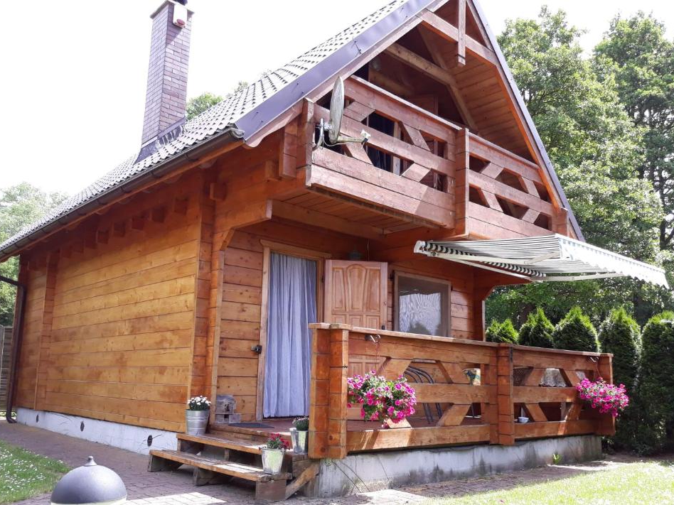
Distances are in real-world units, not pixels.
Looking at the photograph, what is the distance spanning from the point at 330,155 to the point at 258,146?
90cm

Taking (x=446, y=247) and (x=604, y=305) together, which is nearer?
(x=446, y=247)

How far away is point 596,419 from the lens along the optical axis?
8.68 meters

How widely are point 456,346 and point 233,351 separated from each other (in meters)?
2.54

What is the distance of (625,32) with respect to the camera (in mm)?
25951

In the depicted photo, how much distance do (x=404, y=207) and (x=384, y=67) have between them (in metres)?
2.87

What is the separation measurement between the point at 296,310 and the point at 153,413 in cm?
217

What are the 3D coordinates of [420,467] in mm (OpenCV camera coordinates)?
(834, 2152, 6193)

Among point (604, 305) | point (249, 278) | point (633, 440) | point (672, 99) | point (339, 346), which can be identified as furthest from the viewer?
point (672, 99)

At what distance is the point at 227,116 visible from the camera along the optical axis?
20.9ft

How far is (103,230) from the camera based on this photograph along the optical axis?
9.18 m

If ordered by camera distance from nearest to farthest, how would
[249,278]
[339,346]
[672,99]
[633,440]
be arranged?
[339,346] → [249,278] → [633,440] → [672,99]

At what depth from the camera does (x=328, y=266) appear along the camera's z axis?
321 inches

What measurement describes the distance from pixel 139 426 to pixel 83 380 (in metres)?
2.30

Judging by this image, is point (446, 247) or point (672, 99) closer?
point (446, 247)

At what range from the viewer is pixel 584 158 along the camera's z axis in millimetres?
19579

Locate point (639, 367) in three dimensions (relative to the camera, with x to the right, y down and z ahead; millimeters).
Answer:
(4744, 1806, 9697)

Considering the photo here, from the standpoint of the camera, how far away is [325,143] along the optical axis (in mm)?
6290

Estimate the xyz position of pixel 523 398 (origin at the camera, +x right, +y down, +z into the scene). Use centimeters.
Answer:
(220, 172, 731)

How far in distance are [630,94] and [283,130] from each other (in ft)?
73.5

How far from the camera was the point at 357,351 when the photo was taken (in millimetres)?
5604

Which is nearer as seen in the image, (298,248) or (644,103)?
(298,248)

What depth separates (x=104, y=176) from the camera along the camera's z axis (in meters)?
13.4
